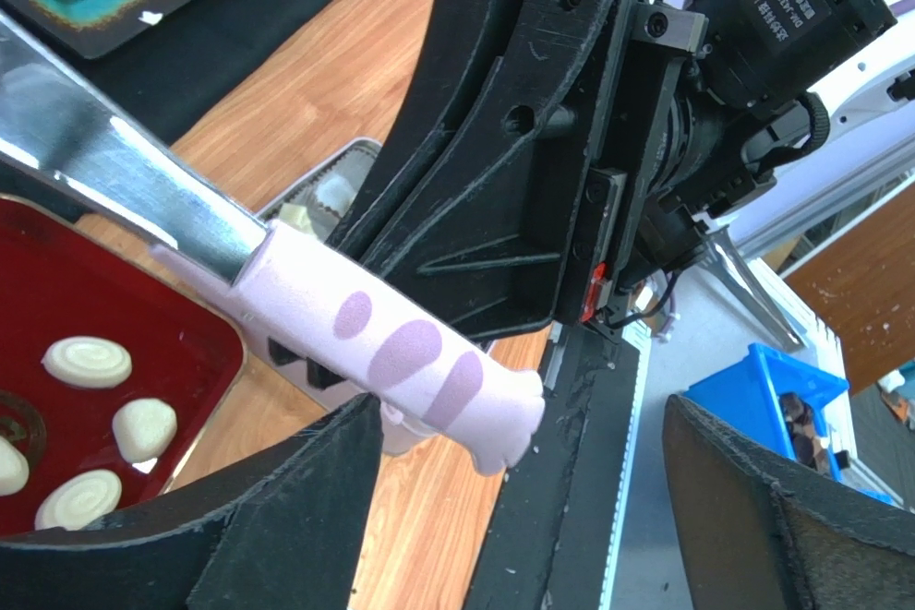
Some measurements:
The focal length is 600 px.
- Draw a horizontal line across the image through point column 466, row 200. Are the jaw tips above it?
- No.
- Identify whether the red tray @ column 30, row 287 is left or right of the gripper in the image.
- Hmm, left.
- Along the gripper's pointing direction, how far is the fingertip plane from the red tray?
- Estimated 148mm.
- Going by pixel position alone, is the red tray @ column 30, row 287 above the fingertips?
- Yes.
